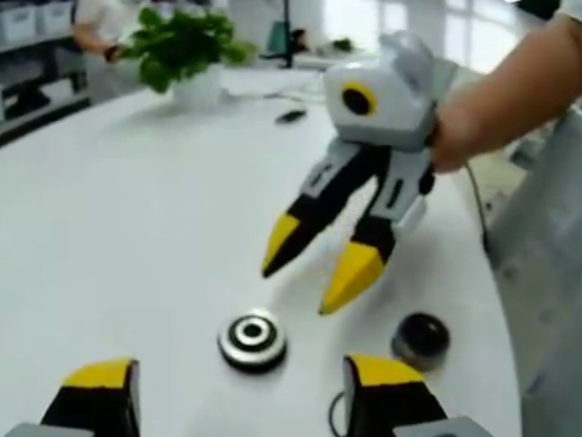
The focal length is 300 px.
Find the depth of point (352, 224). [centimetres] 31.9
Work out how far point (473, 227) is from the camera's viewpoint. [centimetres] 32.8
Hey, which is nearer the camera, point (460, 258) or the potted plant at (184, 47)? point (460, 258)
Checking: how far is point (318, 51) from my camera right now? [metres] 3.920
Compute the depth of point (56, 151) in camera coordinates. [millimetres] 524
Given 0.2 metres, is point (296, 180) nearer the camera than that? no
